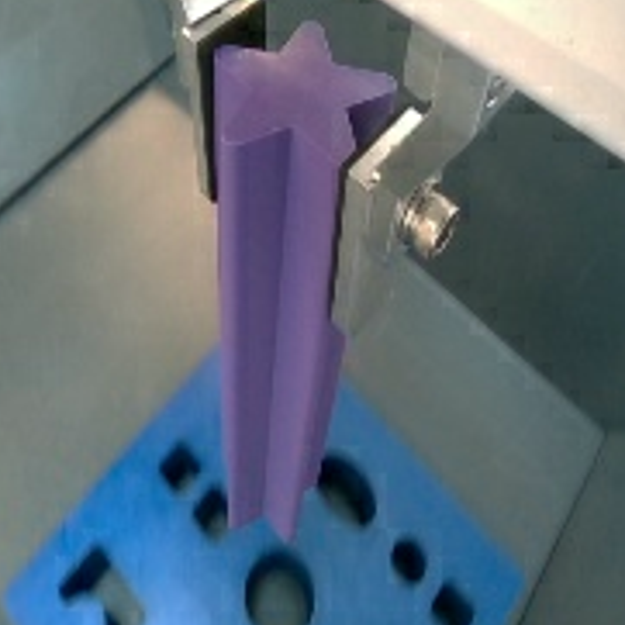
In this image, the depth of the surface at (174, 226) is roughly 49 centimeters.
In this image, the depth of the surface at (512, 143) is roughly 40 centimeters.
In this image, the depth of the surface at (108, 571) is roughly 36 centimeters.
